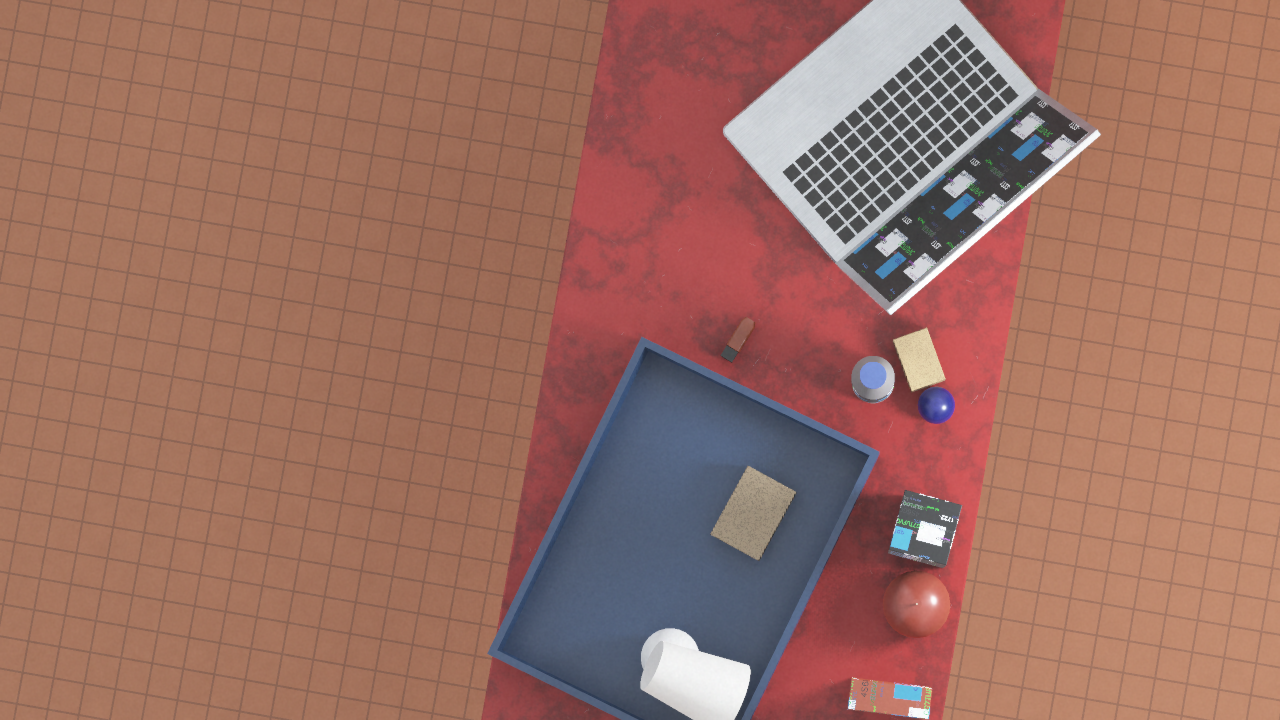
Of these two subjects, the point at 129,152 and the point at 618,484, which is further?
the point at 129,152

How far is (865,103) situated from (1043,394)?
2.552ft

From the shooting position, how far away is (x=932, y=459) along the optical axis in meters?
4.85

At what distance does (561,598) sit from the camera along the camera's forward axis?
191.45 inches

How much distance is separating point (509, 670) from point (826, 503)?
0.41 metres

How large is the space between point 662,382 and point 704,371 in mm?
89

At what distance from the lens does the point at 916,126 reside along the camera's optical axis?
486.8 centimetres

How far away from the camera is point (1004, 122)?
4854 mm

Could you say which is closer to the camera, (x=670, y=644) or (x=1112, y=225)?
(x=670, y=644)

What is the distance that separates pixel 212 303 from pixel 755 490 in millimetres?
1054

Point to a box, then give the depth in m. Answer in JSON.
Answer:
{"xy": [753, 513], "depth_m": 4.825}

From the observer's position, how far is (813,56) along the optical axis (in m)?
4.88

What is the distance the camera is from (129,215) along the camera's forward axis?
5599mm

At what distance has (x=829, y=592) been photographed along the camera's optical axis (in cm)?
485.0

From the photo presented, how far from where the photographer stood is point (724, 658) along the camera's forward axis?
476.2cm

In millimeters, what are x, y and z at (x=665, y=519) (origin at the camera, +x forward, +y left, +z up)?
(4863, -29, -183)

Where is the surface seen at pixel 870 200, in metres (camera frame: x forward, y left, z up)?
(4.865, -0.265, 0.184)

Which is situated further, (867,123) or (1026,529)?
(1026,529)
